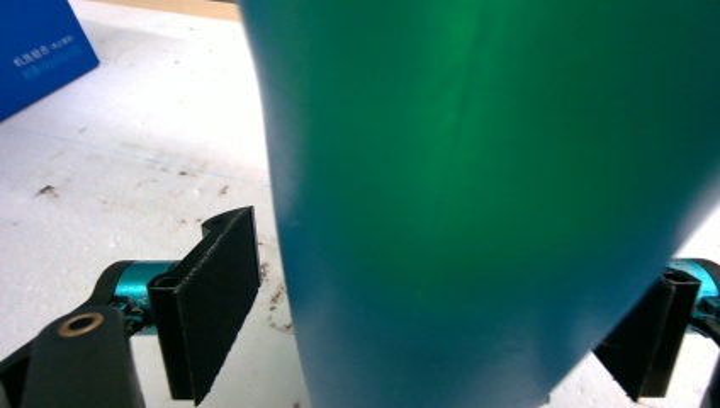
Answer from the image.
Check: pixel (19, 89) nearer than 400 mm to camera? Yep.
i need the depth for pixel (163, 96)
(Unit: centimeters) About 28.0 cm.
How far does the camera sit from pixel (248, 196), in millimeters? About 209 mm.
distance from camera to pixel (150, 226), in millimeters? About 194 mm.
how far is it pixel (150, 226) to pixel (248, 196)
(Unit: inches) About 2.1 in.
